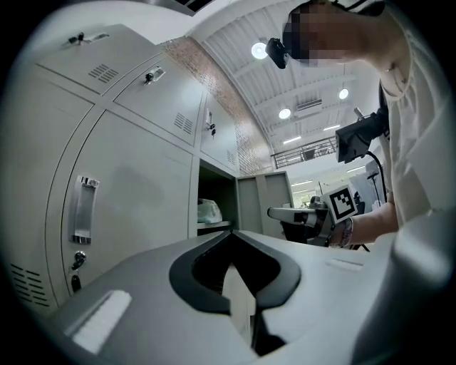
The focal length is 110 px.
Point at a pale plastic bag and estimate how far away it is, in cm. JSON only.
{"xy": [209, 211], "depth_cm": 39.9}
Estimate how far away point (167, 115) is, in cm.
26.7
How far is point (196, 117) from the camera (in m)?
0.38
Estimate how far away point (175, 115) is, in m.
0.29
